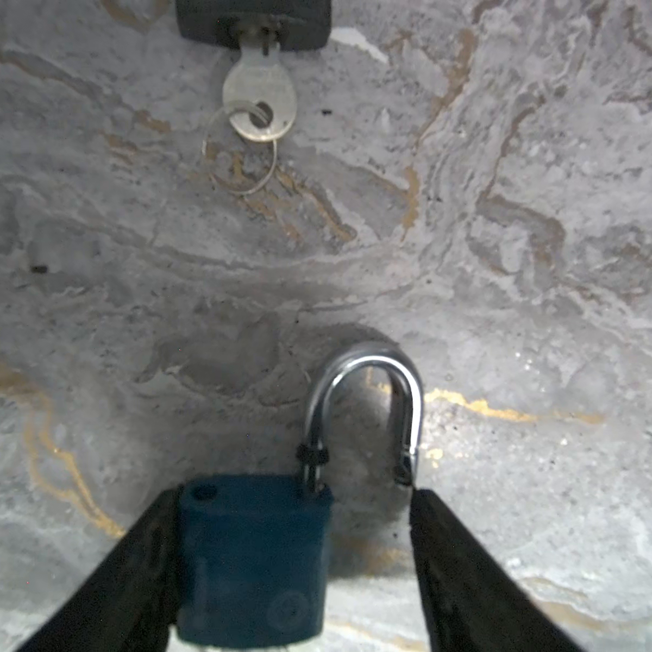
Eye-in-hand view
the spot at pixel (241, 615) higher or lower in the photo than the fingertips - lower
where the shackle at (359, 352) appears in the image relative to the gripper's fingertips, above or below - above
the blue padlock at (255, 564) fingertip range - 15 millimeters
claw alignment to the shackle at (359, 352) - 16 millimeters right and 36 millimeters up
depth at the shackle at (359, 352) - 92 millimeters
